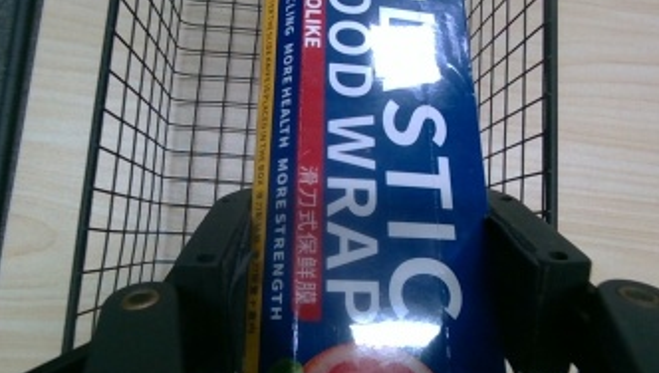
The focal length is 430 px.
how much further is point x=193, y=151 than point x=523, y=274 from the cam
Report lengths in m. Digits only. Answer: 0.136
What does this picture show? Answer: A dark gripper has its fingers on either side of a blue box of plastic food wrap, above a black wire basket on a pale wood-grain surface.
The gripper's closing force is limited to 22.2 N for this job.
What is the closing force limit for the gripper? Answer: 22.2 N
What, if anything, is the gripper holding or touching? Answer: It is holding a blue box of plastic food wrap between its fingers.
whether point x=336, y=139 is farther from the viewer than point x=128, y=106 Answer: No.
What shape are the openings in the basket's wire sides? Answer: They are small and four-sided, forming a grid.
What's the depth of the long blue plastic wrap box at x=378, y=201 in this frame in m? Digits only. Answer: 0.078
